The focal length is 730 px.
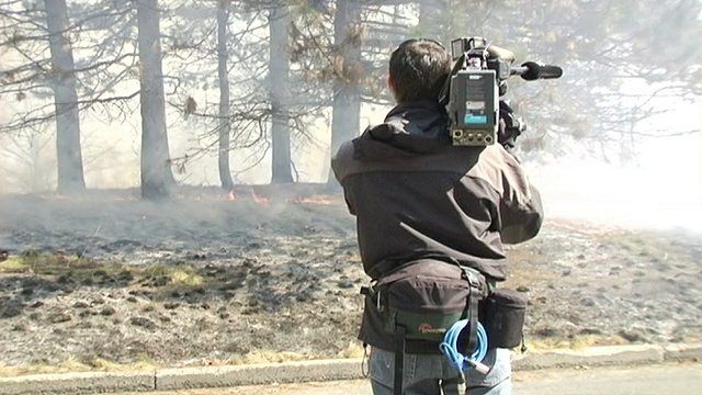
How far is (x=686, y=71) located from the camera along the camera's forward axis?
9.49 m

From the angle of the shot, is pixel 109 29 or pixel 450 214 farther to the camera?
pixel 109 29

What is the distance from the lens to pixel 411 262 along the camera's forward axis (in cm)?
194

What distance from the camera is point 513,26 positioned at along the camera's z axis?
834cm

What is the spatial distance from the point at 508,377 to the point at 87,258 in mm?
5179

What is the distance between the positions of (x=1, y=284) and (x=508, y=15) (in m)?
5.86

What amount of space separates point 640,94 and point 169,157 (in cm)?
665

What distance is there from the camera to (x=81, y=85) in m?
8.25

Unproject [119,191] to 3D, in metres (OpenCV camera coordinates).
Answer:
(-3.01, -0.08, 9.45)

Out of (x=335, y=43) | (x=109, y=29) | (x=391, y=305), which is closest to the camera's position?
(x=391, y=305)

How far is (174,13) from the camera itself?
27.9ft

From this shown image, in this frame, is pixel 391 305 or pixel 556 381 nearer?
pixel 391 305

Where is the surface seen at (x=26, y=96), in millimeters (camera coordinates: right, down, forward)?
(-3602, -1127, 8086)

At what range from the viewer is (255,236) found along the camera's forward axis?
7.35 meters

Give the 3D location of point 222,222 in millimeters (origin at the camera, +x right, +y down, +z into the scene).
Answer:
(-1379, 264, 7785)

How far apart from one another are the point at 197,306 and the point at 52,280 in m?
1.25

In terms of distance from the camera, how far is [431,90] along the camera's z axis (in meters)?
2.05

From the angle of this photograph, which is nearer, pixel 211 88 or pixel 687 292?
pixel 687 292

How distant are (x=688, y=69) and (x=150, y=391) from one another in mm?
8039

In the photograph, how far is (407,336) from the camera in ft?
6.31

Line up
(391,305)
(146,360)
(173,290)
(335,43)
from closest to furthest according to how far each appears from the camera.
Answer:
1. (391,305)
2. (146,360)
3. (173,290)
4. (335,43)

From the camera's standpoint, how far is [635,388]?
14.8 ft

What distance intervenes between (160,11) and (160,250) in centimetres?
319
